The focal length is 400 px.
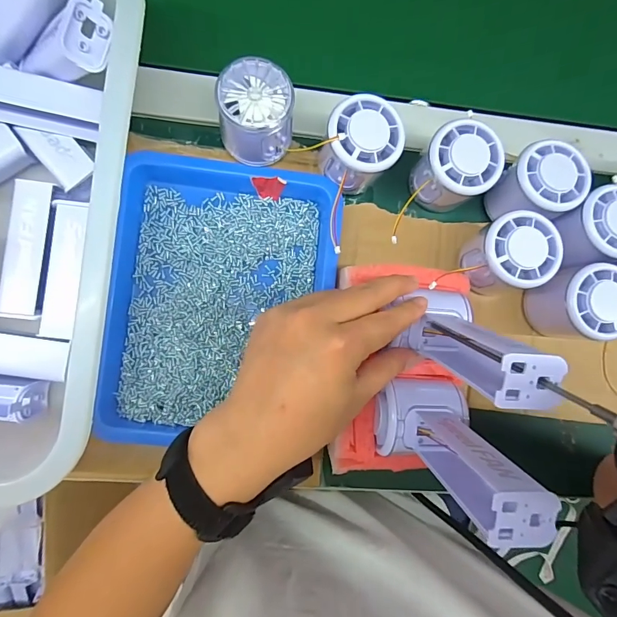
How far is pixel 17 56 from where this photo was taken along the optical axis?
0.946ft

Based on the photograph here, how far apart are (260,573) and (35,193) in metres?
0.33

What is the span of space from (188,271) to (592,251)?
0.32m

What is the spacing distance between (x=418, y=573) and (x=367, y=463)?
96 mm

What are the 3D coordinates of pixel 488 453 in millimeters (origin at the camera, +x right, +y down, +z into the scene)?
(97, 78, 213)

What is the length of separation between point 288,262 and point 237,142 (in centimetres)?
10.1

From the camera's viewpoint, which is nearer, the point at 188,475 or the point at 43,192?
the point at 188,475

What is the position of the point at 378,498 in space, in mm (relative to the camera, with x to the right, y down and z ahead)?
(72, 197, 412)

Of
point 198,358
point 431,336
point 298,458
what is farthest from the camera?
point 198,358

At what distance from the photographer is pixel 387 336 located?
235 mm

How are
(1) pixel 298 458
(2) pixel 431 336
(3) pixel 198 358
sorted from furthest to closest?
(3) pixel 198 358, (2) pixel 431 336, (1) pixel 298 458

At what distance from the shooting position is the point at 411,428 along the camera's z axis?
0.27m

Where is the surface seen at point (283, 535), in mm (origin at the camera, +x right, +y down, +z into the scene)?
(-22, 201, 352)

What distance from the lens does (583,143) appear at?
365 millimetres

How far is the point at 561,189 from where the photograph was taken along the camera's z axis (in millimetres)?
297

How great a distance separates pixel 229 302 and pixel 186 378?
68 mm

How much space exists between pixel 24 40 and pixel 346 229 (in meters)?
0.27

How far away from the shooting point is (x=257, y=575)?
0.29 metres

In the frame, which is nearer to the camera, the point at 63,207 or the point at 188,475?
the point at 188,475

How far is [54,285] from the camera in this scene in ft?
0.97

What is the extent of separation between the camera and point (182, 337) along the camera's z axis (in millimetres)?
314

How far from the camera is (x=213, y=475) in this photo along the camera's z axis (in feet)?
0.75
